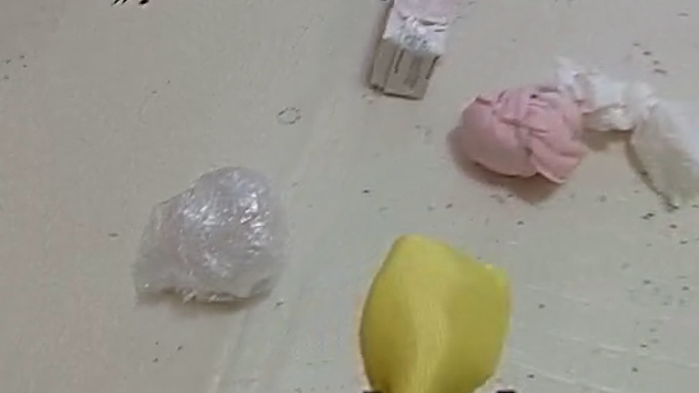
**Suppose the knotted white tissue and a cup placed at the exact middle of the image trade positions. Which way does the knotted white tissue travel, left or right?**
Left

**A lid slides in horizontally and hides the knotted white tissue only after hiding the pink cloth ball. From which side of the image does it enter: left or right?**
Left

